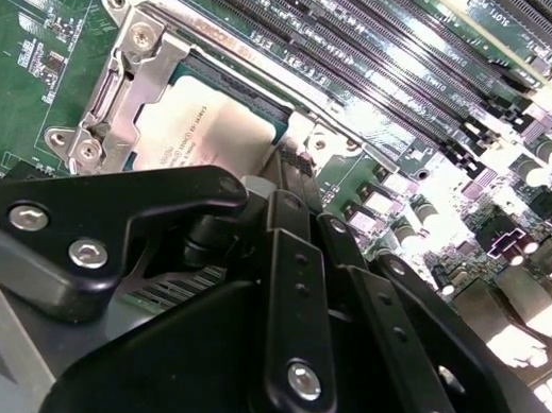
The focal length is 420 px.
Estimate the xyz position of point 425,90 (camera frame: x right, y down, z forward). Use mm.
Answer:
(52, -40, 147)

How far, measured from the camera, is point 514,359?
0.595 feet

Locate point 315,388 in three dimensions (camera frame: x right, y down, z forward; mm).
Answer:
(6, 28, 65)

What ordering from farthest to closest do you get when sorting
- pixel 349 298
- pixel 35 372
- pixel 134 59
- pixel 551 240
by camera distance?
pixel 551 240 → pixel 134 59 → pixel 349 298 → pixel 35 372

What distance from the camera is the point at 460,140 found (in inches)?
6.14

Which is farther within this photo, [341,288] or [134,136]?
[134,136]

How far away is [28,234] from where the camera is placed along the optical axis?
0.07 metres

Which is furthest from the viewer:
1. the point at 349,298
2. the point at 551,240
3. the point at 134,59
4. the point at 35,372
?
the point at 551,240

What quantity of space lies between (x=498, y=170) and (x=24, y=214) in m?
0.14

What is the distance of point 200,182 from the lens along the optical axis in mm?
107

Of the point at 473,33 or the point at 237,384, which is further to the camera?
the point at 473,33

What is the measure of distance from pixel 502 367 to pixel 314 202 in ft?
0.22

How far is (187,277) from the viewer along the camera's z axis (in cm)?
11.2

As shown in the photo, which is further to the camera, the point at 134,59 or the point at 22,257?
the point at 134,59

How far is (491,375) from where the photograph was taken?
3.64 inches

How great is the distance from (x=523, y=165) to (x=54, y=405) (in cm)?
17.0

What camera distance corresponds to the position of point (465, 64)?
0.14 m

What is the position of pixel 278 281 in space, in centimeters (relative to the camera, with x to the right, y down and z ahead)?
(0.0, 1.5, 8.2)

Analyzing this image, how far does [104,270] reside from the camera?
0.07 m

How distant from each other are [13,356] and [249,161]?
0.329 feet

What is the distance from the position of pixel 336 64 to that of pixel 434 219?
2.83 inches

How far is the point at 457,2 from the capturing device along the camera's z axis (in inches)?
5.26
